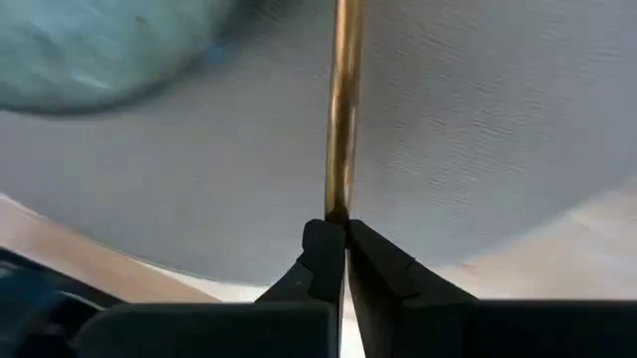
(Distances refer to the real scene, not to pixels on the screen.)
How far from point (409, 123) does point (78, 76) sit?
0.426 ft

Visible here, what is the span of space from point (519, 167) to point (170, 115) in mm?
137

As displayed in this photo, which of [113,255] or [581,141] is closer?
[581,141]

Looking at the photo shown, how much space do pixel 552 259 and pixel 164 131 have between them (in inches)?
6.86

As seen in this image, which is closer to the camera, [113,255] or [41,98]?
[41,98]

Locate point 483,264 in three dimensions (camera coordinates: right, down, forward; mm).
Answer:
(75, 38, 144)

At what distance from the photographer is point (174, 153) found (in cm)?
14.6

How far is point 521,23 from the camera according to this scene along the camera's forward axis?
91 mm

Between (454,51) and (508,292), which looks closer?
(454,51)

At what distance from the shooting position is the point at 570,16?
3.46 inches

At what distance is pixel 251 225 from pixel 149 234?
6.6cm

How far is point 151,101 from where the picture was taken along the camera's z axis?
132 millimetres

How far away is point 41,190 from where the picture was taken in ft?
0.603

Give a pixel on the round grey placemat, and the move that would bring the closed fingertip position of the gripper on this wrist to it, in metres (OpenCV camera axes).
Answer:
(478, 139), offset (0.046, -0.032, 0.004)

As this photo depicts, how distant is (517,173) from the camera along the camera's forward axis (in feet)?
0.383

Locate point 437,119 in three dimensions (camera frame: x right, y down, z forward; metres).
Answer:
(0.042, -0.021, 0.112)

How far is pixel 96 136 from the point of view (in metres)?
0.151

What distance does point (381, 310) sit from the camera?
0.068m
